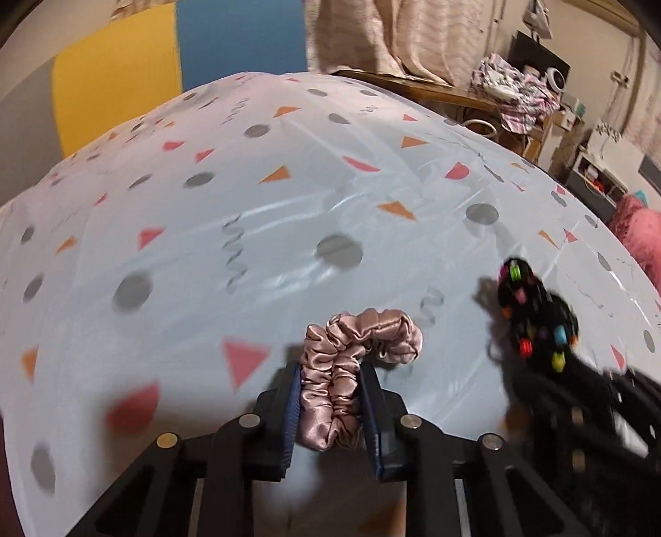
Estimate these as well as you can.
(1) What's the camera's distance to the patterned tablecloth near (291,217), in cm? Leave out the unit. Don't guess: give NOT_FOUND if it isn't shown.
Solution: 19.5
